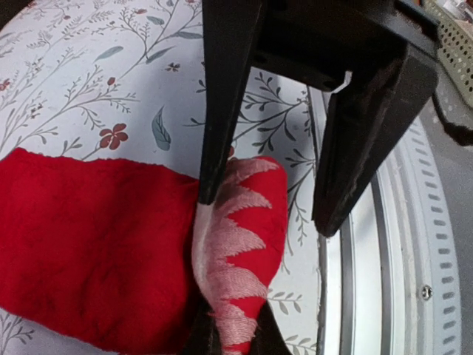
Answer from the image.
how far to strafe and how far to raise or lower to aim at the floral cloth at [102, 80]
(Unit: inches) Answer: Move 3.6 inches left and 3.2 inches up.
